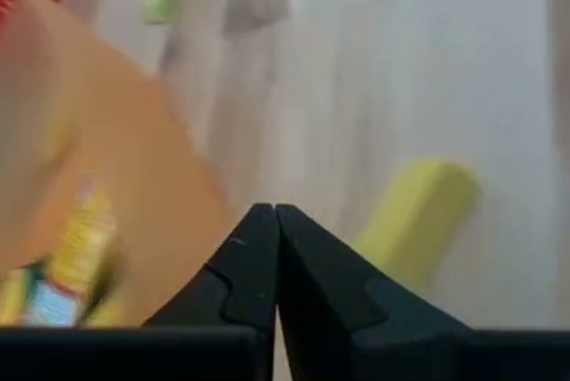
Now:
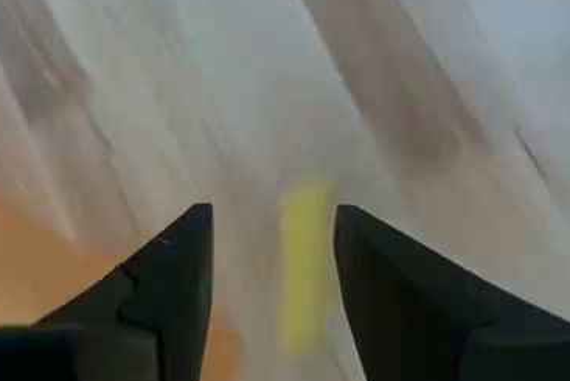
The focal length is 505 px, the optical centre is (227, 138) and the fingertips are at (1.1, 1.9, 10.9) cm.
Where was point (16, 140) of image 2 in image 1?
[205, 48]
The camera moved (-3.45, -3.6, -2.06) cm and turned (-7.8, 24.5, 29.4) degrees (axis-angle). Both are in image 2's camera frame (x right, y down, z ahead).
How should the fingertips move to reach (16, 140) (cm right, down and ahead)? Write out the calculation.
Same point in image 1: (205, 48)
Lens distortion: small
Corrected for the turn = (205, 48) rotated by (7.8, -24.5, -29.4) degrees = (-97, 47)
Shift in x = -97 − 16 = -113 px
Pixels from centre = -97 − 227 = -324 px
Depth = (focal length × move right − pixels from centre × move ahead) ÷ shift = (505 × (-3.45) − (-324) × (-2.06)) ÷ (-113) = (-1742.25 − 667.44) ÷ (-113) = -2409.69 ÷ (-113) = 21.3 cm
Right of the camera = (x − centre x) × depth ÷ focal length = (16 − 227) × 21.3 ÷ 505 = -8.9 cm
Down from the camera = (y − centre y) × depth ÷ focal length = (140 − 138) × 21.3 ÷ 505 = 0.1 cm
Offset = (right, down, depth) − fingertips = (-8.9, 0.1, 21.3) − (1.1, 1.9, 10.9) = (-10.0, -1.8, 10.4) cm
Between the fingers? no
